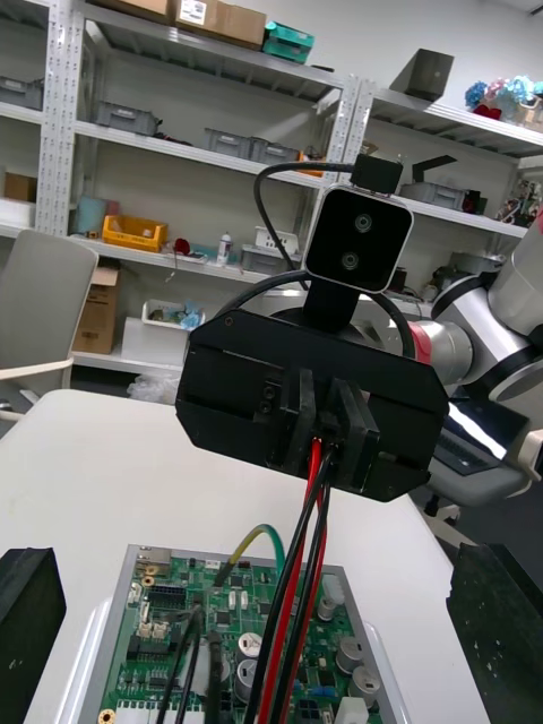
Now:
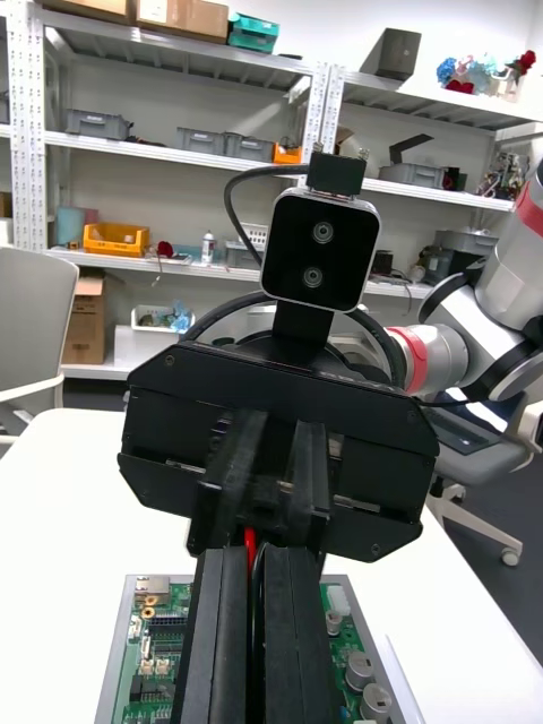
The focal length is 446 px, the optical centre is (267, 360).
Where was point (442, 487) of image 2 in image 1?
[437, 506]
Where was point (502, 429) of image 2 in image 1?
[502, 456]
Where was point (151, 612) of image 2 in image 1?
[150, 581]
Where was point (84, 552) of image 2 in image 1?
[83, 527]
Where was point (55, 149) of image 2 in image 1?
[84, 140]
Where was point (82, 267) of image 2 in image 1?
[100, 256]
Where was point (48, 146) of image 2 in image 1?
[77, 136]
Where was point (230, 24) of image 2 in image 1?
[266, 32]
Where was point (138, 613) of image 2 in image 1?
[138, 581]
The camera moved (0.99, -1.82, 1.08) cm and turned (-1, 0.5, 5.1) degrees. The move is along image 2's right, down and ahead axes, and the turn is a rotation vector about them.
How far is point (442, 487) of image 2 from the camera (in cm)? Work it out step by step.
In image 1: (437, 506)
Lens distortion: small
Without the rotation = (437, 506) rotated by (1, -0.5, -5.1) degrees = (444, 482)
Shift in y = 482 - 487 = -5 px, too small to triangulate
Depth by eye: about 176.5 cm
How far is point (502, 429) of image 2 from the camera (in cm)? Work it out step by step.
In image 1: (502, 456)
Lens distortion: small
Without the rotation = (502, 456) rotated by (1, -0.5, -5.1) degrees = (504, 427)
Shift in x = 504 - 502 = 2 px, too small to triangulate
Depth by eye: about 166.1 cm
